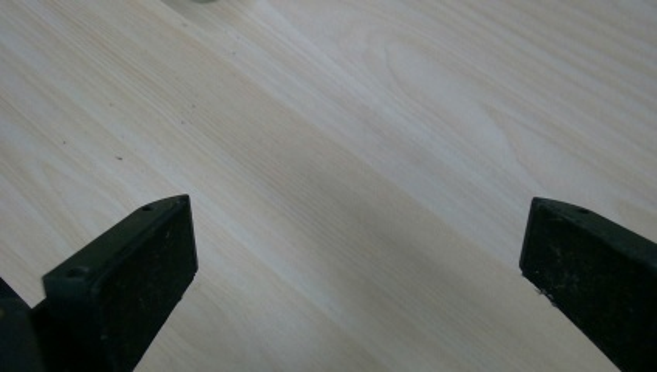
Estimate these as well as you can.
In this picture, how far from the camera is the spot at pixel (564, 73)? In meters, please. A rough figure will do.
0.19 meters
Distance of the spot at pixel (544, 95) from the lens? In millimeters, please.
192 millimeters
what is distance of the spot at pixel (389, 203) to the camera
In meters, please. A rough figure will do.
0.19 meters
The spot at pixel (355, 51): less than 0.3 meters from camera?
Yes
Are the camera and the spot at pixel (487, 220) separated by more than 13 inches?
No
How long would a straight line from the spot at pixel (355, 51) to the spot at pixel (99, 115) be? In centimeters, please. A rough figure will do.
17 centimeters
